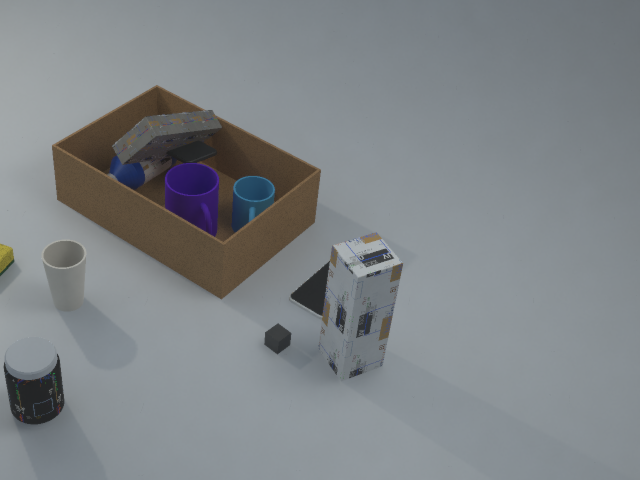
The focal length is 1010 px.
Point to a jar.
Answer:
[34, 380]

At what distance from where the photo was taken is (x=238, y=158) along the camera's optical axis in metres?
1.84

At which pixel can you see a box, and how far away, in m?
[359, 305], 1.433 m

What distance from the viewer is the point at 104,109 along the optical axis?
201.1 cm

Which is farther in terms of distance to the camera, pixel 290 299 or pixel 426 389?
pixel 290 299

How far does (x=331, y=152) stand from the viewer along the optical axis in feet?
6.48

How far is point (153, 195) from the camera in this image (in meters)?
1.82

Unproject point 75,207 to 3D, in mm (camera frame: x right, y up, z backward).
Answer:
(-429, 57, -1767)

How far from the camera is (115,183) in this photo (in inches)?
65.17

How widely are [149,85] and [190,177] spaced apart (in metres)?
0.43

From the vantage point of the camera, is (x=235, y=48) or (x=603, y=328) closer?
(x=603, y=328)

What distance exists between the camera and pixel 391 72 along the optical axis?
2218 mm

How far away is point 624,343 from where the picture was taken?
5.427 feet

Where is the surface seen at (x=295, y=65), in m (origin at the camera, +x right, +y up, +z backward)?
(-0.054, 0.382, -2.202)

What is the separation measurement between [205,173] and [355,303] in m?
0.44

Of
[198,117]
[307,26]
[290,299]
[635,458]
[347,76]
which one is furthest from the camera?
[307,26]

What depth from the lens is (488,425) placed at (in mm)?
1498

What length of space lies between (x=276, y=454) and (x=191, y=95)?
2.991ft

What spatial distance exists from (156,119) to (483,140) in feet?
2.34
